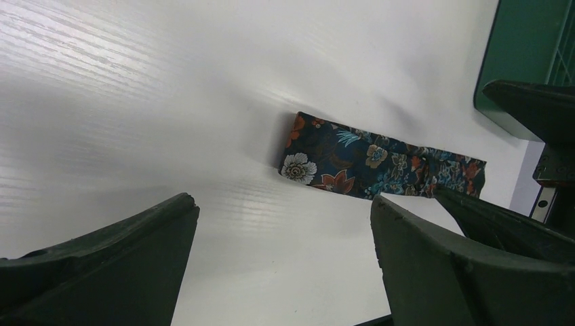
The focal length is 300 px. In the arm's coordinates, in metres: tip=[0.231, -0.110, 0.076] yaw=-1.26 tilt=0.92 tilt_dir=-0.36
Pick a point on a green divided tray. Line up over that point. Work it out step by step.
Green divided tray: at (529, 53)
Going straight down, the gripper lands at: (222, 173)
Offset right in the picture ~ 0.418 m
Offset up in the picture ~ 0.111 m
Picture right, in the arm's axes = (cos(yaw), sin(yaw)) = (cos(-1.26), sin(-1.26)) = (0.306, -0.952)
Picture up, in the arm's axes = (-sin(yaw), cos(yaw)) = (0.952, 0.306)
Move = offset right * picture right + offset up * picture up = 0.418 * (0.306, -0.952) + 0.111 * (0.952, 0.306) = (0.234, -0.364) m
Goal = tip + move = (0.231, -0.110) + (0.234, -0.364) = (0.465, -0.474) m
Length of the move = sqrt(0.234**2 + (-0.364)**2) = 0.433 m
Lined up before moving (within 0.02 m)? 0.433 >= 0.02, so no
